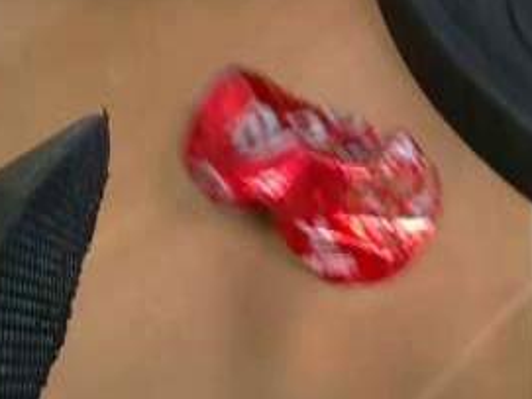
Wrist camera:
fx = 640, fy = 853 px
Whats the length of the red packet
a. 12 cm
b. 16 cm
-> a
